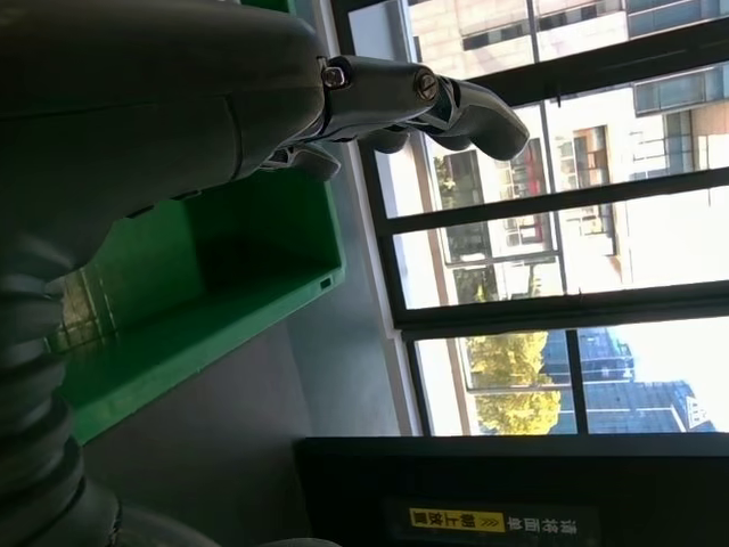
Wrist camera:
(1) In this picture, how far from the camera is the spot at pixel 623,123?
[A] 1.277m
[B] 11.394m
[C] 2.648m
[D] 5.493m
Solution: C
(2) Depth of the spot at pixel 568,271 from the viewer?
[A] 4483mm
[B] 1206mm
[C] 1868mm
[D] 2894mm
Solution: D
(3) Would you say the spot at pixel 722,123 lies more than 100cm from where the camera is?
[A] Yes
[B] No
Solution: A
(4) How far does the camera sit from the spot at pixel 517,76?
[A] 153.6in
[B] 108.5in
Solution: B
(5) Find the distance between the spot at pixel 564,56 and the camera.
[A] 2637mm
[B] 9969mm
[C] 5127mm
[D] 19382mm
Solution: A
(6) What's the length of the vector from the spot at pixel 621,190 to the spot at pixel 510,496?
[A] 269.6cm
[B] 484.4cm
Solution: A
